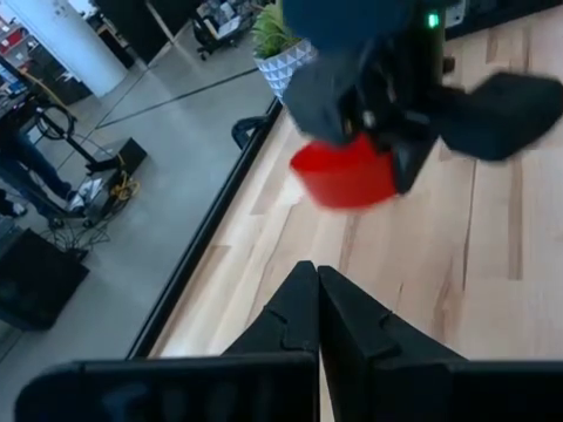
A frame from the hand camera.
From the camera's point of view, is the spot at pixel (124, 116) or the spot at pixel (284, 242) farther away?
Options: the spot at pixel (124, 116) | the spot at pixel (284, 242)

the spot at pixel (124, 116)

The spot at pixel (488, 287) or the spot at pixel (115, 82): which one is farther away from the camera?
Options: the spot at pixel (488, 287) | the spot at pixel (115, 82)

the spot at pixel (115, 82)

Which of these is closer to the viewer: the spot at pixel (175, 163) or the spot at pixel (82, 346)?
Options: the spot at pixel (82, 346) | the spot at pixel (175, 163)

the spot at pixel (82, 346)

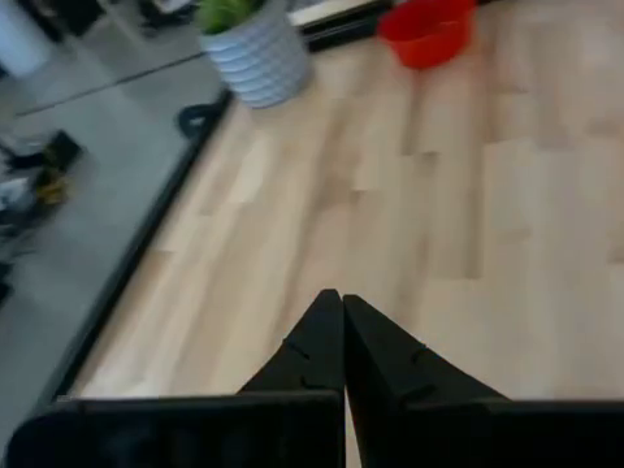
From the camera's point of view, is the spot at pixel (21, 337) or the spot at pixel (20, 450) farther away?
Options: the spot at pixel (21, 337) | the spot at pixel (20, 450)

the spot at pixel (21, 337)

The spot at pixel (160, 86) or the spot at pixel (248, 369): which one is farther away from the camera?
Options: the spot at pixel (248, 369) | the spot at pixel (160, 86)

the spot at pixel (160, 86)

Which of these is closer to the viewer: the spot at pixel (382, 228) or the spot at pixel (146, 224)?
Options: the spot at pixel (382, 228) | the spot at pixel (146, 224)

the spot at pixel (382, 228)

